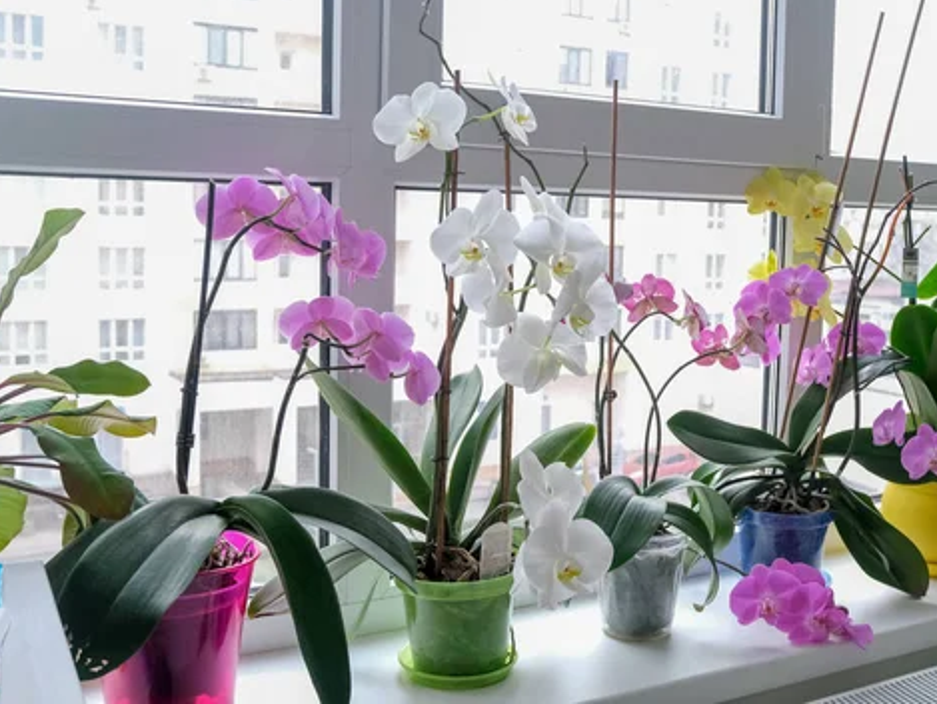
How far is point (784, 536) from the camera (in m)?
1.37
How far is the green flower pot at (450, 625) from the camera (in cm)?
113.3
